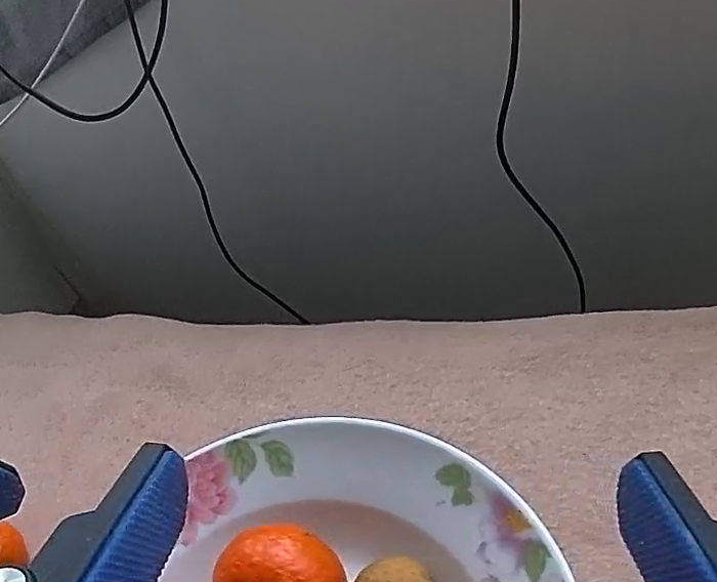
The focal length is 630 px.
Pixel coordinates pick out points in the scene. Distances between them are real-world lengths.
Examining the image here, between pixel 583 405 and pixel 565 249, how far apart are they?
0.631 feet

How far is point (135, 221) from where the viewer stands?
0.505 metres

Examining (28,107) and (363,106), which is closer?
(363,106)

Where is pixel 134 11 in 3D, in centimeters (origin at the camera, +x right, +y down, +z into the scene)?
(-14.6, -17.8, 36.0)

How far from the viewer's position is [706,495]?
0.175 metres

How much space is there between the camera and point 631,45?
288 millimetres

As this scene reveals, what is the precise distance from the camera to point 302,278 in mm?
485

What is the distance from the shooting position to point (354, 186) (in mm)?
407

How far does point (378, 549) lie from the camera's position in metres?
0.193

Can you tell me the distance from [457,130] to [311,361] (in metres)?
0.164

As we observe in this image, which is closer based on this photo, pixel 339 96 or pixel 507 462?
pixel 507 462

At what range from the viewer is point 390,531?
0.193m

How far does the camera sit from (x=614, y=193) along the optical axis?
1.158 feet

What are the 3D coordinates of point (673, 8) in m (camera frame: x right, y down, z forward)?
(0.157, -0.144, 0.267)

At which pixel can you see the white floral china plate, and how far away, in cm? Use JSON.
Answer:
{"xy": [525, 511], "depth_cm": 16.4}

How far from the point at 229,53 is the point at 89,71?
122 mm

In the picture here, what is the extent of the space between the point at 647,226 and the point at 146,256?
0.406 metres
